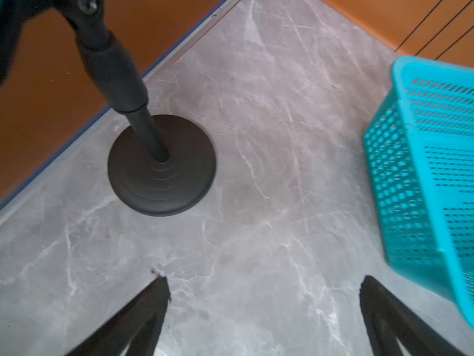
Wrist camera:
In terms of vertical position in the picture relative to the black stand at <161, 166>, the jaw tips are further down.
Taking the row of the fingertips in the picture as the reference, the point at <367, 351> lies below it.
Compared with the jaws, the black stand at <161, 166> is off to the left.
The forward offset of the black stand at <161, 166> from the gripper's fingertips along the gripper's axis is 5.5 inches.
